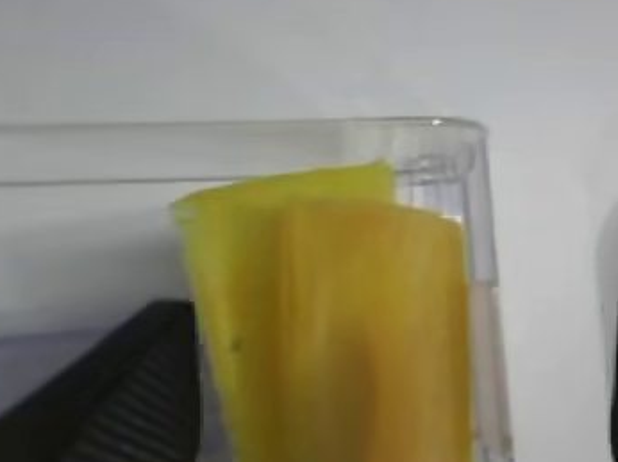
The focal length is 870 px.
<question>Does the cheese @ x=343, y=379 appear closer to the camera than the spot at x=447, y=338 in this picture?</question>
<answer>yes</answer>
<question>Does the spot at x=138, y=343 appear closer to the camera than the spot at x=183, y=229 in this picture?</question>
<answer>yes</answer>
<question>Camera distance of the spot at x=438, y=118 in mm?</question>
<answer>approx. 234 millimeters</answer>
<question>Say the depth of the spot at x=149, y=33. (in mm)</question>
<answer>approx. 237 millimeters</answer>
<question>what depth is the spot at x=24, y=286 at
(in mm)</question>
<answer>approx. 233 millimeters</answer>
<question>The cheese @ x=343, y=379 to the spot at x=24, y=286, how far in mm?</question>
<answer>approx. 110 millimeters</answer>
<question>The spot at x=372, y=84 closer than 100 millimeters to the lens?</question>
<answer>no</answer>
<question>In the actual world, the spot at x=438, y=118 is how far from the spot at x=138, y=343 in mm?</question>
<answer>approx. 146 millimeters</answer>
